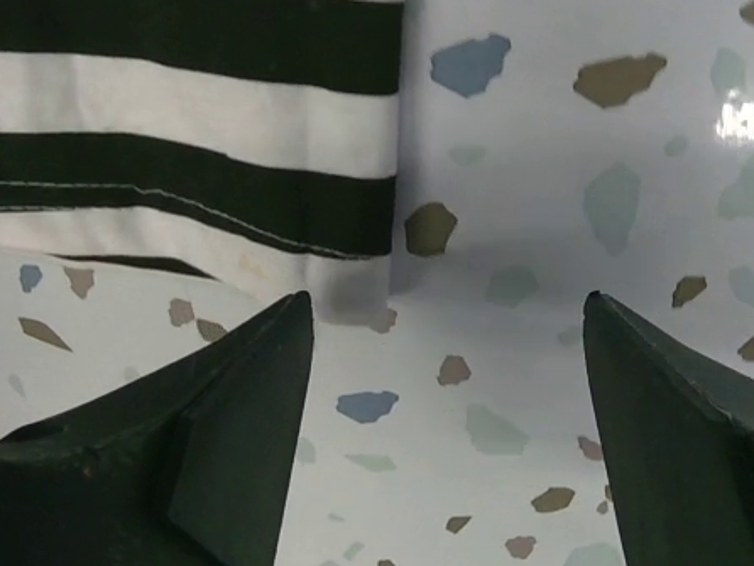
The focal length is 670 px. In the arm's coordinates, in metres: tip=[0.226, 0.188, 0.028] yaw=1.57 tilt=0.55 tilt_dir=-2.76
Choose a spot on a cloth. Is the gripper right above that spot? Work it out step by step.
Cloth: pixel (147, 59)
Going straight down, the gripper lands at: (466, 272)
Error right in the image: about -0.076 m
Error up in the image: about 0.052 m
Image right, in the arm's axes = (cos(yaw), sin(yaw)) = (cos(1.57), sin(1.57)) = (0.001, 1.000)
Image up, in the arm's axes = (-sin(yaw), cos(yaw)) = (-1.000, 0.001)
Move = error right * image right + error up * image up = -0.076 * (0.001, 1.000) + 0.052 * (-1.000, 0.001) = (-0.052, -0.076) m
Goal = tip + move = (0.226, 0.188) + (-0.052, -0.076) = (0.174, 0.112) m
Distance to move = sqrt((-0.052)^2 + (-0.076)^2) = 0.092 m
Lined up (within 0.02 m)? 0.092 >= 0.02, so no
